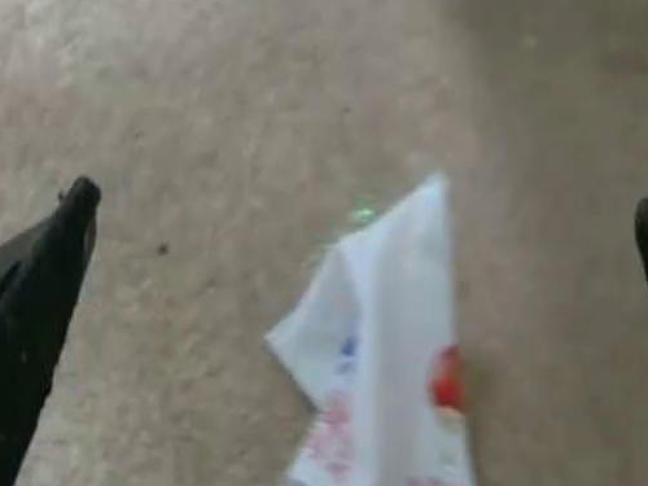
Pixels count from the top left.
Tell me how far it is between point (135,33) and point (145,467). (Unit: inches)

Looks like 4.8 in.

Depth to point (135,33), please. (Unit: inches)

Approximately 9.0 in.

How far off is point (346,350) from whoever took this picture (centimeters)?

About 18.6 cm from the camera.

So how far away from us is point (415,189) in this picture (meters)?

It's roughly 0.211 m from the lens.

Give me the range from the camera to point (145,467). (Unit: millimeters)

168 mm or so.

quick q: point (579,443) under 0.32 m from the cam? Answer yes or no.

Yes

